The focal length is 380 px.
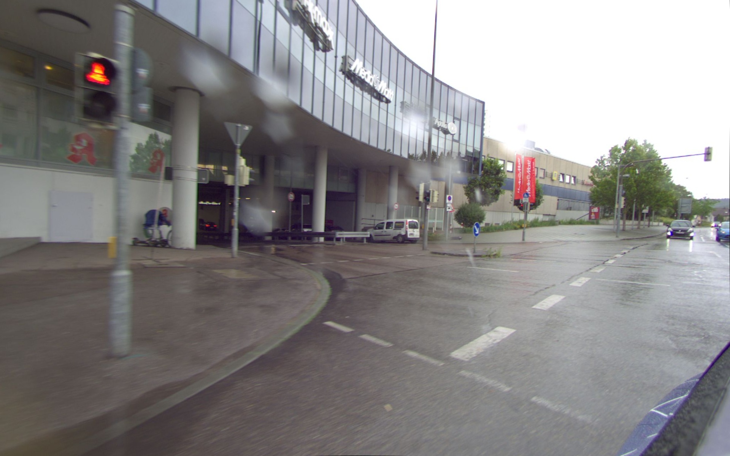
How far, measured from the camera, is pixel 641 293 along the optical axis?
772cm

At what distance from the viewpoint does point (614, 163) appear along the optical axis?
129 feet

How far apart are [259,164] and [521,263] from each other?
23.3m

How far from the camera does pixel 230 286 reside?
7.00 metres

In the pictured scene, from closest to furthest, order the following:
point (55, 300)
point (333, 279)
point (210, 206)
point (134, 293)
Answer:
point (55, 300), point (134, 293), point (333, 279), point (210, 206)

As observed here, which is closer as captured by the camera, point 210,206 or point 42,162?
point 42,162

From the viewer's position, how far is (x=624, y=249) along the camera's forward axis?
18255 millimetres

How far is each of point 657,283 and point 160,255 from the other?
12648 mm

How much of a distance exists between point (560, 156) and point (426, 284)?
64.1m

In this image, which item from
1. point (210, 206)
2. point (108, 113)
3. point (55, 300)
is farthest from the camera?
point (210, 206)

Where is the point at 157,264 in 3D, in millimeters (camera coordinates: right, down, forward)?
(-4710, 904, 8759)

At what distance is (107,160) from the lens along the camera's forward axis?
12.6m

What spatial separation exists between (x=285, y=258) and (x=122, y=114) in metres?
9.51

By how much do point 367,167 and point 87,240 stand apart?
2607 cm

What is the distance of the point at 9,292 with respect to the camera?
215 inches

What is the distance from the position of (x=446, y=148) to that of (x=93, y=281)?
97.3ft

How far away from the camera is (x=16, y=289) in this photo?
561cm

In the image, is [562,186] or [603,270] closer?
[603,270]

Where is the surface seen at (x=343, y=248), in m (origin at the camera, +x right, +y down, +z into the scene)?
(-0.80, 1.17, 18.29)

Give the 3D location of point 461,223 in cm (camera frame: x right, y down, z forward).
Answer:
(1027, -4, 3837)

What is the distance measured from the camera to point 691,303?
268 inches

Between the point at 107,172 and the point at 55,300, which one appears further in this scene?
the point at 107,172

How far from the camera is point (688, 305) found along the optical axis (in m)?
6.64
